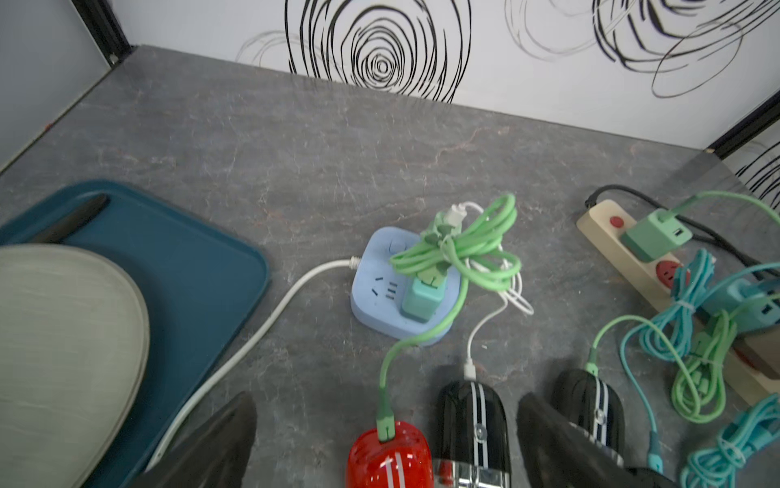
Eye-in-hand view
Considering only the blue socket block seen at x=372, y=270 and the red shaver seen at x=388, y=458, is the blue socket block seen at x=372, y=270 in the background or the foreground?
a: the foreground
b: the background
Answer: b
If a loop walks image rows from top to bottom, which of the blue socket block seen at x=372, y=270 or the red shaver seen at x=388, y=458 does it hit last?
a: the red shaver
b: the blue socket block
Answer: a
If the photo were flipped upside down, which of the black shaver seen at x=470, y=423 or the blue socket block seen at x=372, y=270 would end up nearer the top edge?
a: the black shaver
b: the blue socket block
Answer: a
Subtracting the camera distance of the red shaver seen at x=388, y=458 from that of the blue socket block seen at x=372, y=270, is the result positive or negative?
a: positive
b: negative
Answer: a
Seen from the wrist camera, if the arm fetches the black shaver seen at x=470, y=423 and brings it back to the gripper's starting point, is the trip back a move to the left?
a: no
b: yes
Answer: b
